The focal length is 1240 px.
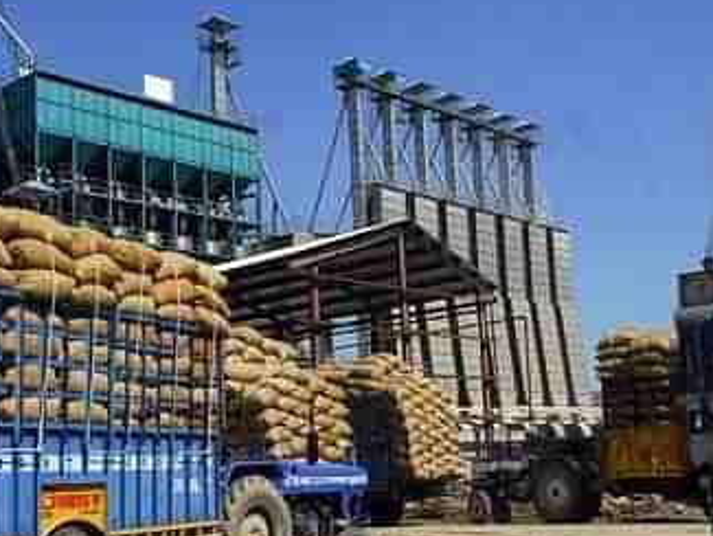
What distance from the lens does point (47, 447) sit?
30.8ft

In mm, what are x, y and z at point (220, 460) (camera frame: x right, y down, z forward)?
(-1313, 1858, 11961)

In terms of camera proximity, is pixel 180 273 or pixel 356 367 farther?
pixel 356 367

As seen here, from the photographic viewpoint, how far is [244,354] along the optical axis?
19486 millimetres

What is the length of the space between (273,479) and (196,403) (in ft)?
7.81

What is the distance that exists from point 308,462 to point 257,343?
5792 millimetres

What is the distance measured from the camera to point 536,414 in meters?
37.0

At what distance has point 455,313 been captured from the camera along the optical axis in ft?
110

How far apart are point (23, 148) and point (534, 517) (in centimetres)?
2950

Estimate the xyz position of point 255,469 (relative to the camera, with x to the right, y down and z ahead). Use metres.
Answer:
(-1.08, 2.16, 13.30)

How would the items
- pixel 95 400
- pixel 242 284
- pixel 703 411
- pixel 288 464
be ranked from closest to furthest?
pixel 95 400 < pixel 288 464 < pixel 703 411 < pixel 242 284

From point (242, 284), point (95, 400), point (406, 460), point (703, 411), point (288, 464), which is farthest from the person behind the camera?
point (242, 284)

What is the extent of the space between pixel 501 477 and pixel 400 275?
5.76 meters

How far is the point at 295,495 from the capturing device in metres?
13.9

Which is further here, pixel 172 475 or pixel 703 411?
pixel 703 411

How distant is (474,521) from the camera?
2682cm

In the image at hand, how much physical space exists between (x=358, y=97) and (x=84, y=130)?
16274 millimetres

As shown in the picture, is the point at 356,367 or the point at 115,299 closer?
the point at 115,299

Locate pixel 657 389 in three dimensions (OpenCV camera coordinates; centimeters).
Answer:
(542, 221, 2326)

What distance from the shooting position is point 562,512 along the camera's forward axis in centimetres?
2517

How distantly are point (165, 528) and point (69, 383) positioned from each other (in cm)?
193

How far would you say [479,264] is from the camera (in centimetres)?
6615

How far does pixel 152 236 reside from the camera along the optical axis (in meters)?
53.3
